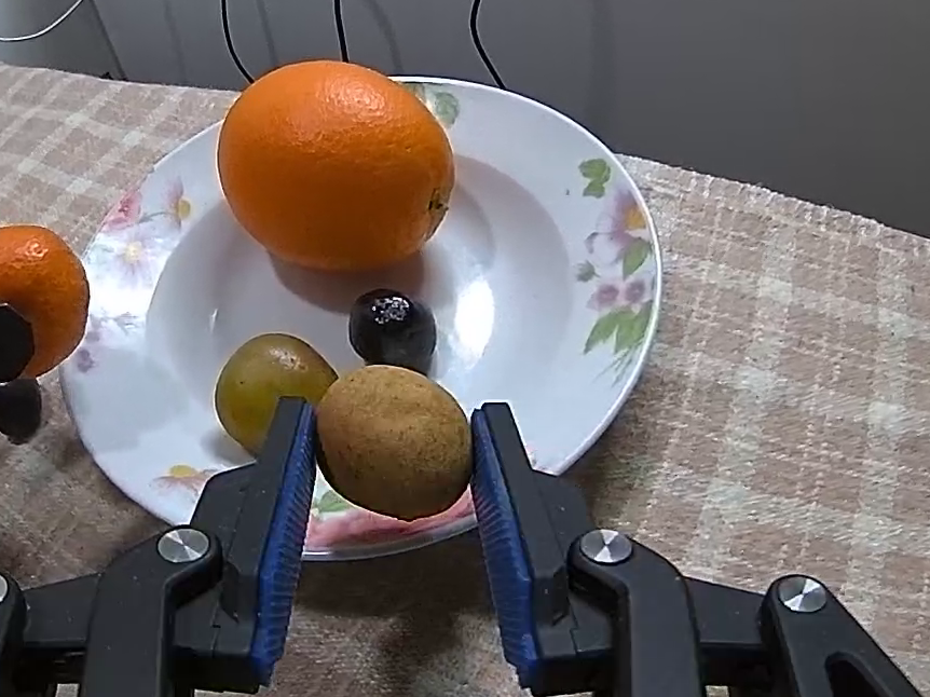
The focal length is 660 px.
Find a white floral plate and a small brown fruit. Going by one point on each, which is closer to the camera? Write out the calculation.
White floral plate: pixel (539, 284), depth ≈ 19.3 cm
Small brown fruit: pixel (395, 439), depth ≈ 10.7 cm
Comparison: 10.7 < 19.3
Answer: small brown fruit
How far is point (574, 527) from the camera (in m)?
0.085
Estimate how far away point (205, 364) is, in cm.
20.0
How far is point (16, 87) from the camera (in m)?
0.382
